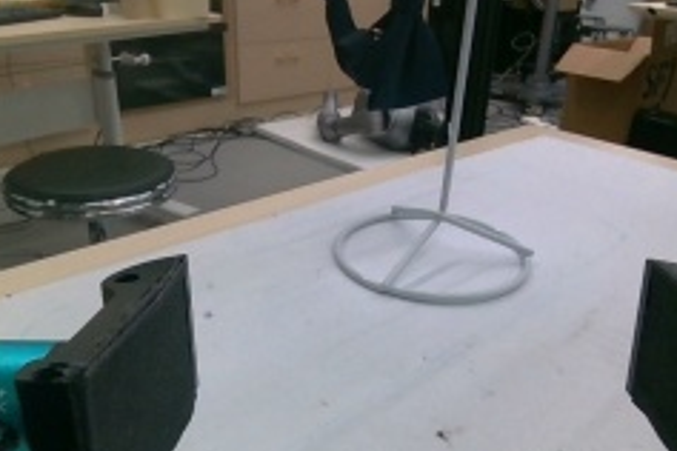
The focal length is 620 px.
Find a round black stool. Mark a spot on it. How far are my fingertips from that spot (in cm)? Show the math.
Where the fingertips would meet: at (404, 305), depth ≈ 11.4 cm
Round black stool: at (92, 184), depth ≈ 112.0 cm
Forward = object depth - fingertip depth = 112.0 - 11.4 = 100.6 cm
Right of the fingertips ≈ -47.8 cm
Down from the fingertips ≈ -15.4 cm
Straight-line distance = √(forward² + right² + down²) = √(100.6² + (-47.8)² + (-15.4)²) = 112.4 cm
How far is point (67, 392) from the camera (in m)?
0.065
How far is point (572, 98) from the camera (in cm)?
224.3
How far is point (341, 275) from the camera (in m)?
0.409
